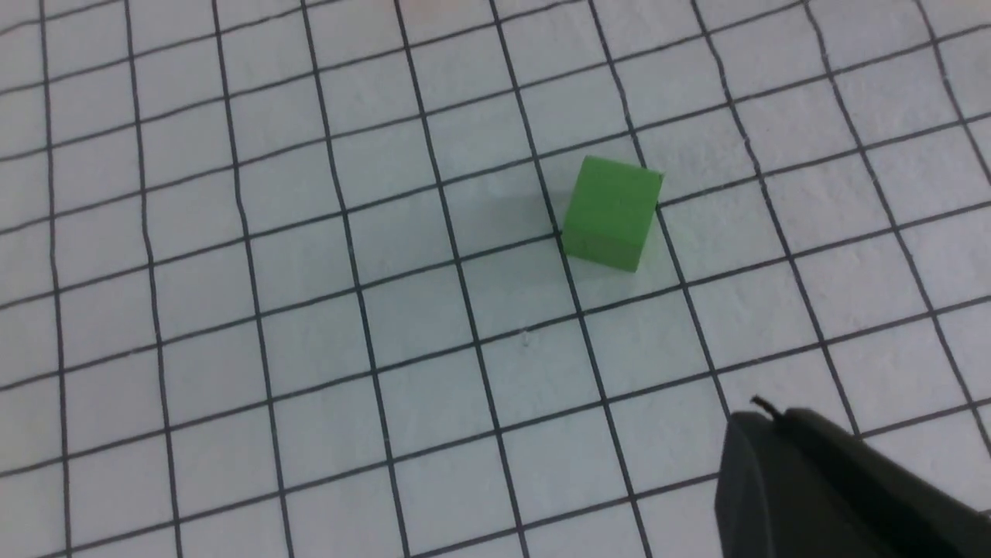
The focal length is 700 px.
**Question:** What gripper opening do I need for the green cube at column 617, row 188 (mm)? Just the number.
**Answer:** 34

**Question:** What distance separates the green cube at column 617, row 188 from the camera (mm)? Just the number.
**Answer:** 293

